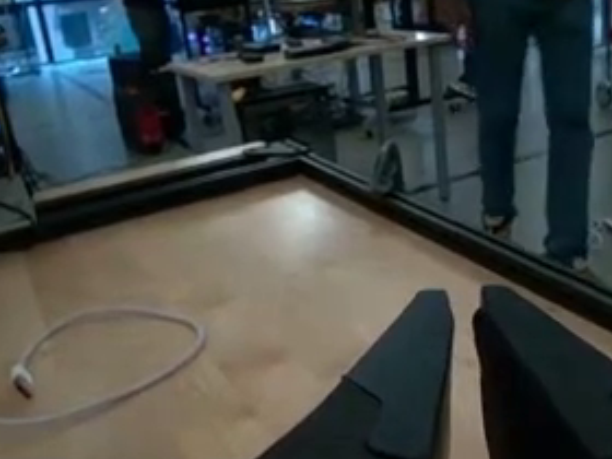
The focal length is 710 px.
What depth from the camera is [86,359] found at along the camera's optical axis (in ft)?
1.635

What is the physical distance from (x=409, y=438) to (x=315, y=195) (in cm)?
69.2

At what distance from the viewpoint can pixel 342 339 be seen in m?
0.472

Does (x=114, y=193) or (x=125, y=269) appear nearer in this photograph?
(x=125, y=269)

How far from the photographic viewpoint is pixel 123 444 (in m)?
0.404

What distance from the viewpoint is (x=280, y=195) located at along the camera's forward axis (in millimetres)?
764

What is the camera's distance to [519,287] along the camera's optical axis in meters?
0.504

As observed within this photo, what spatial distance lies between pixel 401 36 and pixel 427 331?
3117mm

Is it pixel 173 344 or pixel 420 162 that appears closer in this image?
pixel 173 344

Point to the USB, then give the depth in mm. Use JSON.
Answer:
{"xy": [18, 377], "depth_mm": 479}

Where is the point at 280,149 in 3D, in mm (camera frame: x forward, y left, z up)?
(855, 28, 97)

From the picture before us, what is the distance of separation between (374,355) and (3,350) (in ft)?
1.652

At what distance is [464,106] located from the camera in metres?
4.635

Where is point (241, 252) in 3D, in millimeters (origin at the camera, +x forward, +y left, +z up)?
(633, 54, -19)

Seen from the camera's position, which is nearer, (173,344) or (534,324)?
(534,324)

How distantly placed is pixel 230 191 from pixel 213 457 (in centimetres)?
44.4

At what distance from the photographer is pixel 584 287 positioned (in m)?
0.463

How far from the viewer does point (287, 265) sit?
596 mm
